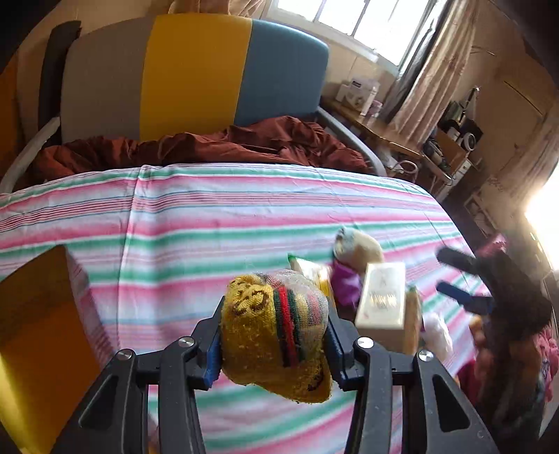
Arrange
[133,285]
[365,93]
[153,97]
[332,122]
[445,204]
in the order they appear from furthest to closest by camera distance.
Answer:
[445,204] → [365,93] → [332,122] → [153,97] → [133,285]

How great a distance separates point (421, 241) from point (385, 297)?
30.2 cm

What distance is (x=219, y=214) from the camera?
27.9 cm

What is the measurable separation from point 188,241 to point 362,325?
0.700 feet

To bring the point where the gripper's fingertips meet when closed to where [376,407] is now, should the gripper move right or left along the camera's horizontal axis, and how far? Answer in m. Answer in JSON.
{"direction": "right", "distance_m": 0.028}

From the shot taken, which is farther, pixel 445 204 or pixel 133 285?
pixel 445 204

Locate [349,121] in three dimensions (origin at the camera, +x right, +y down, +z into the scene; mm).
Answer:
(366, -599, 883)

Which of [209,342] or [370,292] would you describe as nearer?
[209,342]

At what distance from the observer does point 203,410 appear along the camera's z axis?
0.453ft

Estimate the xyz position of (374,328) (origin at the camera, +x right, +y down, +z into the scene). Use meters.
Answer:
(0.100, 0.084, 0.187)

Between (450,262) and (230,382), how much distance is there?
0.234m

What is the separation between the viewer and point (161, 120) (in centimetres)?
62.1

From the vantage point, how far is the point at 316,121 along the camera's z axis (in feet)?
2.775

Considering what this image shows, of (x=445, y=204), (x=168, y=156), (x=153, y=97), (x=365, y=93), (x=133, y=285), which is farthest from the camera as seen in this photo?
(x=445, y=204)

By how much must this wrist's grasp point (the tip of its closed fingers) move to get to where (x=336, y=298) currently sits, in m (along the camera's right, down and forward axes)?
(0.070, 0.026, 0.100)

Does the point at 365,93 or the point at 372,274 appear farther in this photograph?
the point at 365,93

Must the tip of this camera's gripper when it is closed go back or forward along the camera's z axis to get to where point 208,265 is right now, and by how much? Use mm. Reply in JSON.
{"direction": "forward", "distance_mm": 99}

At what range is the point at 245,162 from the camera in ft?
1.266

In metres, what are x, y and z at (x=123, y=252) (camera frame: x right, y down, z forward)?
(-0.173, 0.010, 0.203)

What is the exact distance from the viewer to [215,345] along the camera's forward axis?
77 mm

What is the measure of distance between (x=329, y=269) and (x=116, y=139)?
481 mm

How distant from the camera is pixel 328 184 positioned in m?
0.410

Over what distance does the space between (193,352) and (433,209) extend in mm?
756

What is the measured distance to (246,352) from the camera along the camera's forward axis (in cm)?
7.8

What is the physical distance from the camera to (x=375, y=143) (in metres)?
0.813

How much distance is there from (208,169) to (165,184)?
0.078 metres

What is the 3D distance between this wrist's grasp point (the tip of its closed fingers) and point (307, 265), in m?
0.122
